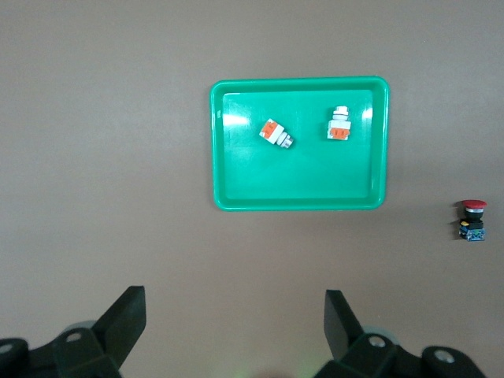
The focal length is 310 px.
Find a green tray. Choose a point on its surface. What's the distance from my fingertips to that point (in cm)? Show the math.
Where the fingertips would meet: pixel (235, 307), depth ≈ 16.4 cm
Green tray: pixel (323, 173), depth ≈ 62.1 cm
Forward = object depth - fingertip depth = 62.1 - 16.4 = 45.7 cm
Right of the fingertips ≈ 15.0 cm
Down from the fingertips ≈ -10.0 cm
Distance = √(forward² + right² + down²) = √(45.7² + 15.0² + (-10.0)²) = 49.1 cm
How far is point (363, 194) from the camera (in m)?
0.62
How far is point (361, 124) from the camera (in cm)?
60.0
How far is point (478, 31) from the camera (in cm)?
56.4
